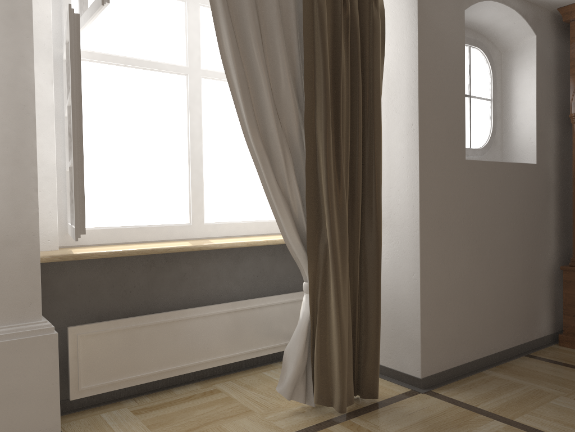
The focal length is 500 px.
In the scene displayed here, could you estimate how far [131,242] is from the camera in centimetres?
277

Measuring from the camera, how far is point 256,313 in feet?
9.79

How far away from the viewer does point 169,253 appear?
277 centimetres

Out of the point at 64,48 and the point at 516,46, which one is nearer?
the point at 64,48

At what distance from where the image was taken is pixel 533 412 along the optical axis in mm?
2367

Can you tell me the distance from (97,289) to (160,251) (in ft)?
1.30

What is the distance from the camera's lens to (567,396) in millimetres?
2546

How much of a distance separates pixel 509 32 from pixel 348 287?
2153 mm

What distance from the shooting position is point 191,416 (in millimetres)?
2385

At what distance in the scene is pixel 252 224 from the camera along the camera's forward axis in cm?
322

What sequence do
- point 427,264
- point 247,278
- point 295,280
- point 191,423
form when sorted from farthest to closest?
point 295,280 > point 247,278 > point 427,264 > point 191,423

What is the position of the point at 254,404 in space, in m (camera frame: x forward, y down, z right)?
(2.52, 0.95, -0.17)

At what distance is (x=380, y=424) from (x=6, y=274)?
5.65ft

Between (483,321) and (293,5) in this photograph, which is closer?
(293,5)

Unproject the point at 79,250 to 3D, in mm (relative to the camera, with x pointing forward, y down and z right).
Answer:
(2394, 166, -1000)

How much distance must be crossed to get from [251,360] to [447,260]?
133 centimetres

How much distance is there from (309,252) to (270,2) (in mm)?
1161

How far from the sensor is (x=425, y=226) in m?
2.67

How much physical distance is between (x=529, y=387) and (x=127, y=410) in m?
2.11

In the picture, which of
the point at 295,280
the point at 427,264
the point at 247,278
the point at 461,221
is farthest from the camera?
the point at 295,280

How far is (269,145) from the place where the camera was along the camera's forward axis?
2315 mm

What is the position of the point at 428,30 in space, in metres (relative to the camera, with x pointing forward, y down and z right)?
(2.67, -0.99, 0.75)

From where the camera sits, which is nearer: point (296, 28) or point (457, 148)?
point (296, 28)
